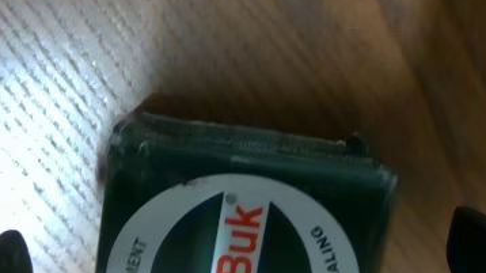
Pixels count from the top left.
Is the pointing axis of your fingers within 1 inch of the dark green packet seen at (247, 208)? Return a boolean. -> true
